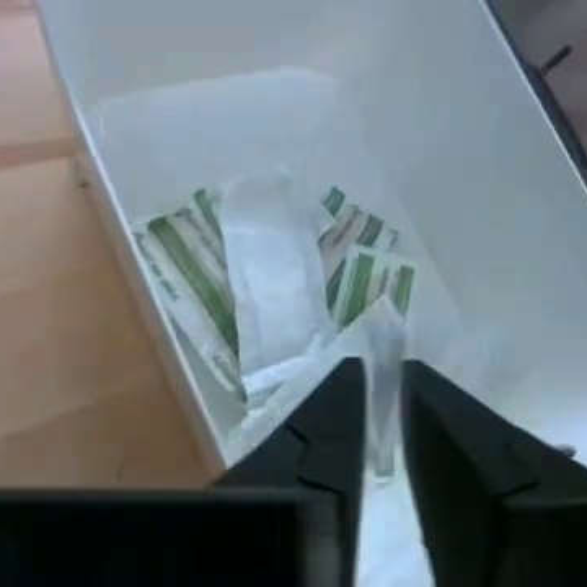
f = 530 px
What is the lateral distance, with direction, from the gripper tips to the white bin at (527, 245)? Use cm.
Right by 5.9 centimeters
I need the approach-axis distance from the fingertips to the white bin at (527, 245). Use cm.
9.2 centimeters
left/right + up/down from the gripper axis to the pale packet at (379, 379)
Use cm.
Right by 0.6 centimeters, down by 4.2 centimeters
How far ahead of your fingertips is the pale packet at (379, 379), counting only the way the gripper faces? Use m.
0.083 meters
